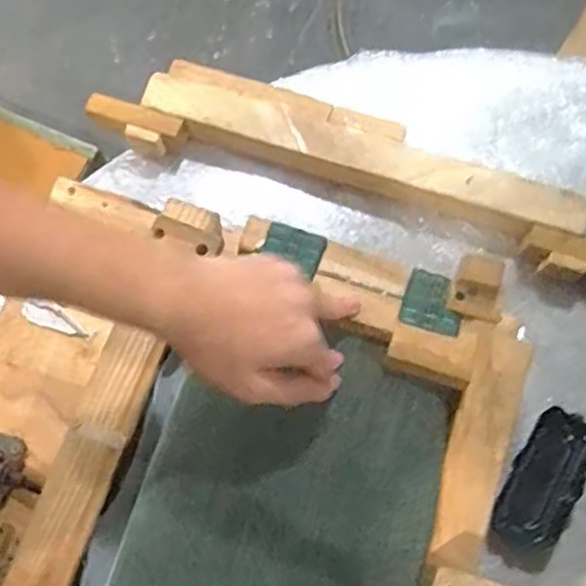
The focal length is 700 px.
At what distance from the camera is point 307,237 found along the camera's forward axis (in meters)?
0.58

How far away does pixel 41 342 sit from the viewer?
1.914ft

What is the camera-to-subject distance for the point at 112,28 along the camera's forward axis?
163.1cm

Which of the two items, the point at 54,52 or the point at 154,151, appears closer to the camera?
the point at 154,151

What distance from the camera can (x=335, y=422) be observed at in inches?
20.49

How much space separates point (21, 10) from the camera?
5.348 ft

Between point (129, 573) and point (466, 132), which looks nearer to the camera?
point (129, 573)

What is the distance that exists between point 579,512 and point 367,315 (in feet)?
0.78

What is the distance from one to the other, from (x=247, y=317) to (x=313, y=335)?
46mm

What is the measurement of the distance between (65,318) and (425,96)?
0.39 meters

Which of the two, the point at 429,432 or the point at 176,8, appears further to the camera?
the point at 176,8

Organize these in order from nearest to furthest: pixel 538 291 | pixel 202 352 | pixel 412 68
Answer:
pixel 202 352 → pixel 538 291 → pixel 412 68

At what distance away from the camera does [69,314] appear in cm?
59.2

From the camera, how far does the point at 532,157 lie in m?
0.67

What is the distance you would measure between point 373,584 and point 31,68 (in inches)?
58.99

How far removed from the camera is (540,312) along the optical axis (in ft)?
2.05

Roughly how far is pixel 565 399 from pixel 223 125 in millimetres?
386

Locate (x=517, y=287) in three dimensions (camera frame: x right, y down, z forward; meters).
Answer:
(0.198, -0.004, 0.626)

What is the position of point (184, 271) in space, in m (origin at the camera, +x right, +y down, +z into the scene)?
(-0.066, -0.013, 0.423)

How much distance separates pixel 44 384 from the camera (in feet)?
1.91

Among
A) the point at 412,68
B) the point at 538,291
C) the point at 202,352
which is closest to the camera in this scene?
the point at 202,352

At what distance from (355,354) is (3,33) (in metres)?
1.45

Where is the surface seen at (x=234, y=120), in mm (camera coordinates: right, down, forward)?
(-53, -155, 637)
